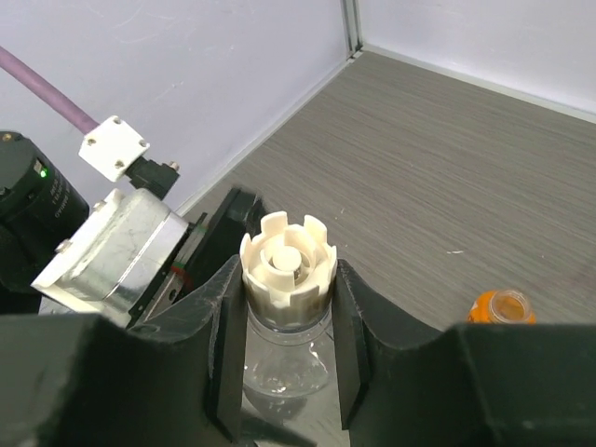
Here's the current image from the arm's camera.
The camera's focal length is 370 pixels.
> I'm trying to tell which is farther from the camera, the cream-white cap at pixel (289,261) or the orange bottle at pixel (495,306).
orange bottle
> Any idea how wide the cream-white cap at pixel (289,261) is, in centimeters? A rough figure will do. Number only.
3
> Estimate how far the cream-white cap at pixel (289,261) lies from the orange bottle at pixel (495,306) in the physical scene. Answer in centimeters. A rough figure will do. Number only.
34
